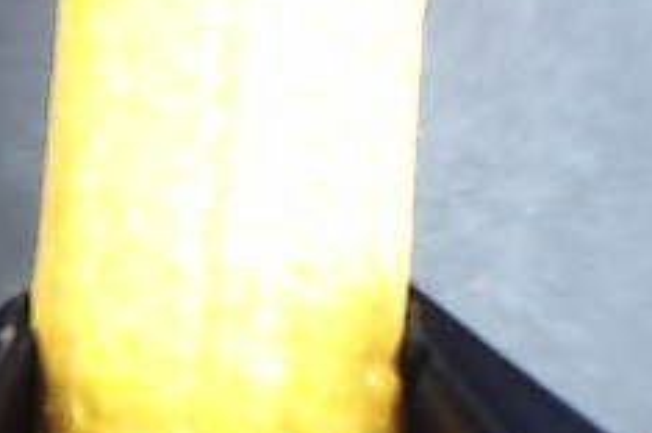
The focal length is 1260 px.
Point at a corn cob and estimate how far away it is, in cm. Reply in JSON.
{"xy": [237, 162], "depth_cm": 10.6}
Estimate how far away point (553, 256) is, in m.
0.257
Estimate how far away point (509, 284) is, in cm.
25.7
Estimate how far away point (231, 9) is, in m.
0.109
